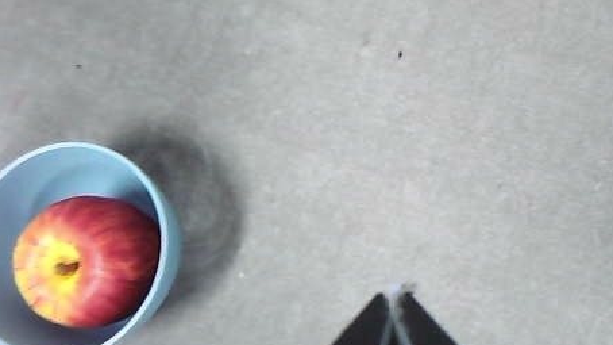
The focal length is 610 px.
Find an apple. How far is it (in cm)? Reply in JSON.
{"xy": [85, 256], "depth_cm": 32.3}
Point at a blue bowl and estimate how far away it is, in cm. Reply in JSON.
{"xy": [62, 171], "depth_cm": 37.0}
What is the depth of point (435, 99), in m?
0.381
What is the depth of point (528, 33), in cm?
38.0
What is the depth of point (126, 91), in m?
0.408
